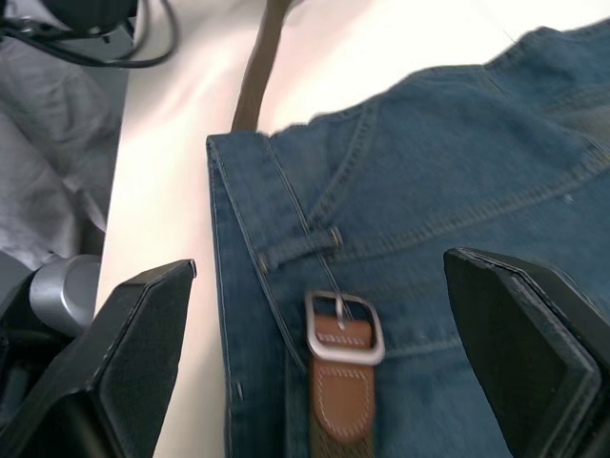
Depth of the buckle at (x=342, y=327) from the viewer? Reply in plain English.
The range from the camera to the buckle at (x=342, y=327) is 0.197 m.
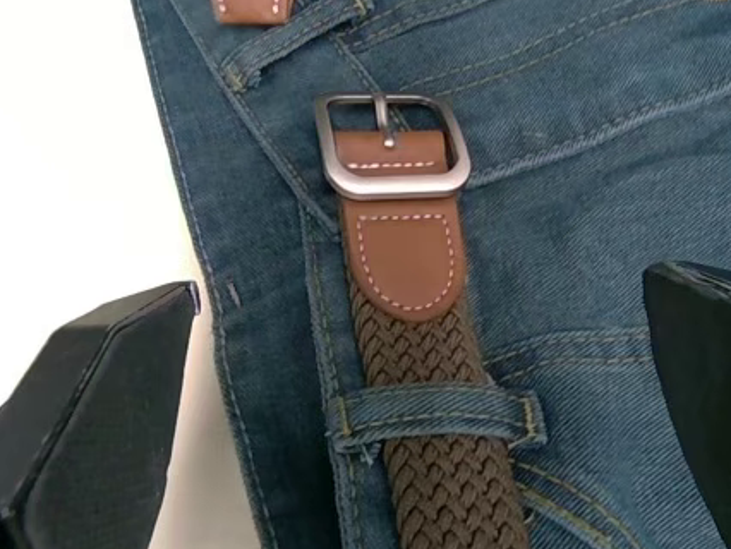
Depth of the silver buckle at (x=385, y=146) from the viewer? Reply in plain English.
The range from the camera to the silver buckle at (x=385, y=146) is 0.192 m.
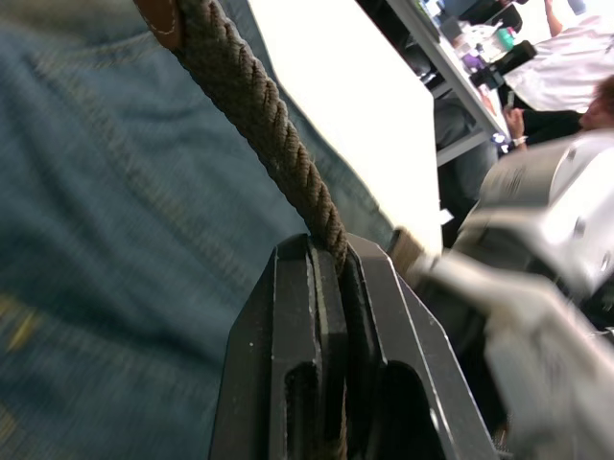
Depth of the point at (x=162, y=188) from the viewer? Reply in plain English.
The range from the camera to the point at (x=162, y=188) is 0.191 m.
